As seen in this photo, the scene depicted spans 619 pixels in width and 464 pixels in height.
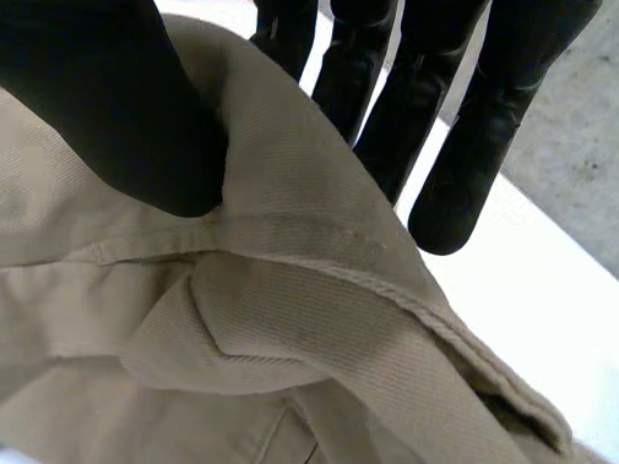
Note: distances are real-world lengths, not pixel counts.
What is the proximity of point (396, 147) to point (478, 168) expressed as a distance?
0.021 metres

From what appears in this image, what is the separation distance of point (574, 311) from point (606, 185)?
0.641 ft

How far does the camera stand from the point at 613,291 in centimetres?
53.8

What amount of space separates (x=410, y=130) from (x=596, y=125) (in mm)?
536

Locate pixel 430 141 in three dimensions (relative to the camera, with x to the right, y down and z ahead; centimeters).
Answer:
(14.5, -10.9, 58.7)

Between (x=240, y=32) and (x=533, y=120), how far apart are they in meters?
0.367

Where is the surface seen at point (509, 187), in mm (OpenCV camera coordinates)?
(250, -55, 614)

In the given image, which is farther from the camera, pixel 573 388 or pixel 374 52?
pixel 573 388

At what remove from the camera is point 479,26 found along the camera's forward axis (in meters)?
0.618

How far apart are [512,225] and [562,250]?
0.241 ft

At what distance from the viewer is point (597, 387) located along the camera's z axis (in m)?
0.378

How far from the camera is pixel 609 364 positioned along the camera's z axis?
41.5cm

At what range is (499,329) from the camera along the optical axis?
367mm

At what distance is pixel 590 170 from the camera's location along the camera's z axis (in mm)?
573

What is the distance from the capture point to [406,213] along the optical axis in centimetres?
42.2

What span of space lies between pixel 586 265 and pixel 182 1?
53.4 centimetres

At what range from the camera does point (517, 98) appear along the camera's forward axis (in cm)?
11.7

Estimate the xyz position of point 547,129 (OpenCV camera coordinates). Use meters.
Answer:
(0.288, -0.125, 0.594)

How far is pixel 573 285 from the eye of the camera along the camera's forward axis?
0.494 meters
